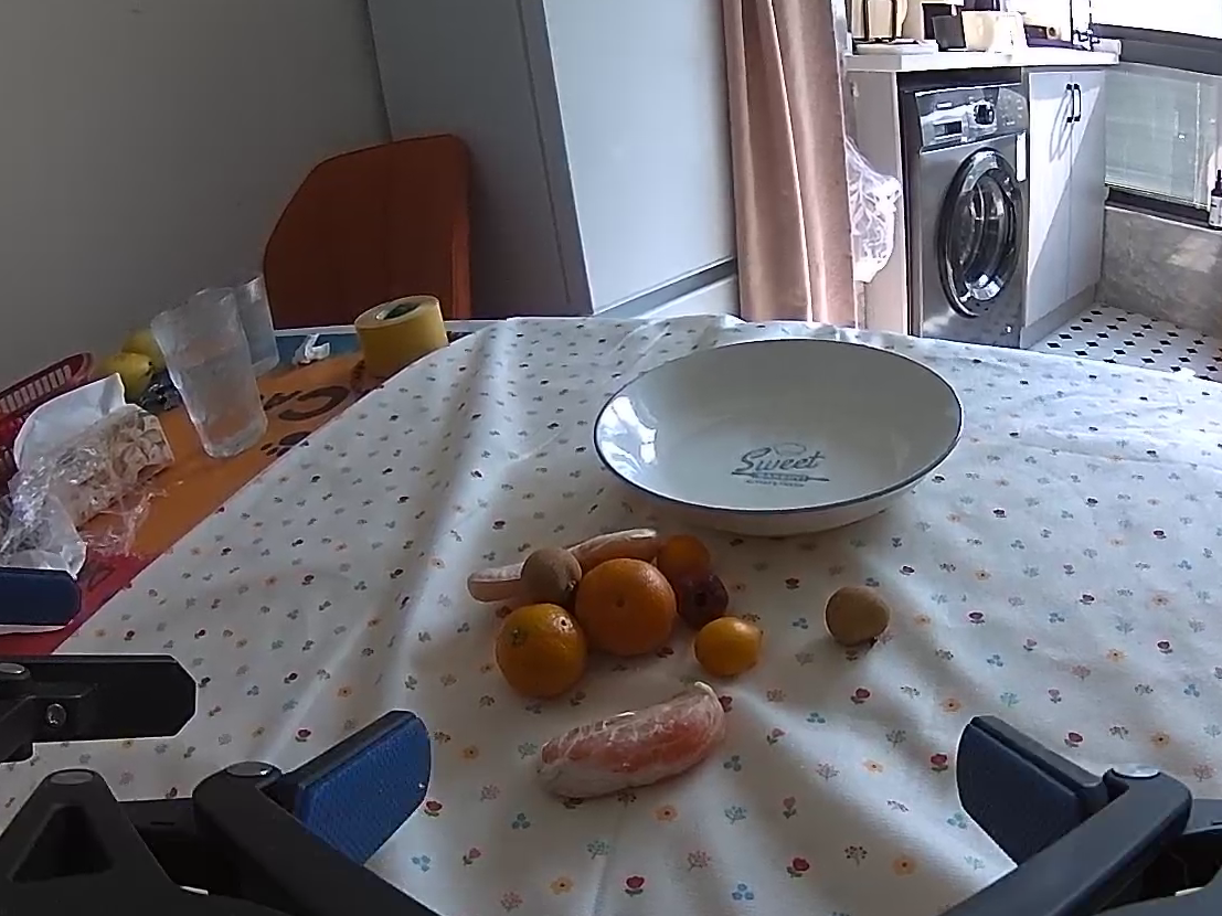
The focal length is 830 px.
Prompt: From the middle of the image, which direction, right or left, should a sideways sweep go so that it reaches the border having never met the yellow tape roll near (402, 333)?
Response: right

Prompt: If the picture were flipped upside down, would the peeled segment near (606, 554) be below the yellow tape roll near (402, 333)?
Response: no

